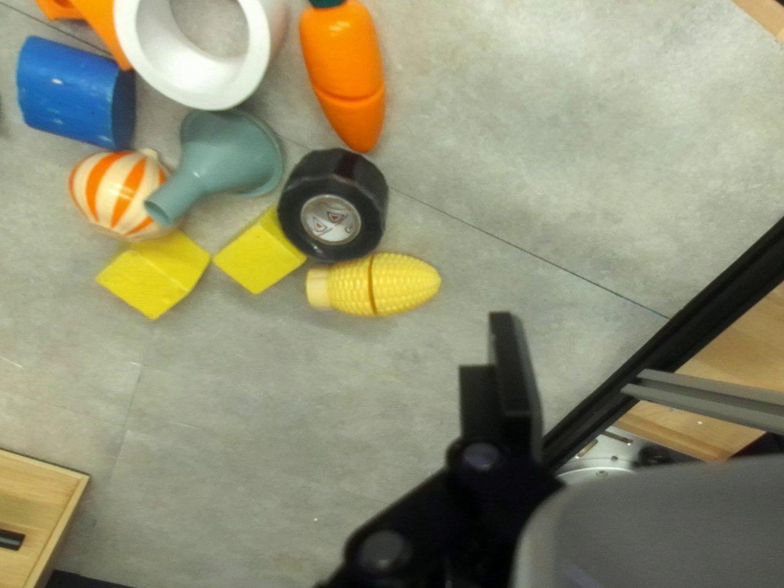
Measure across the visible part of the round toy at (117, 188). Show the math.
Actual size ≈ 4.1 cm
Edge pixels: (115, 152), (121, 237)
Size in the image = √((121 − 115)² + (237 − 152)²) = 85 px
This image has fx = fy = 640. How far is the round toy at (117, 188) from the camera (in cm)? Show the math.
Depth = focal length × actual size / size in the image = 640 × 4.1 / 85 = 30.9 cm
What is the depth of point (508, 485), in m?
0.100
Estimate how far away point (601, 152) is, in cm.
33.6
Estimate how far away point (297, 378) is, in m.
0.467
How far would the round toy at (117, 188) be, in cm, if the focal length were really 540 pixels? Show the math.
Depth = focal length × actual size / size in the image = 540 × 4.1 / 85 = 26.0 cm
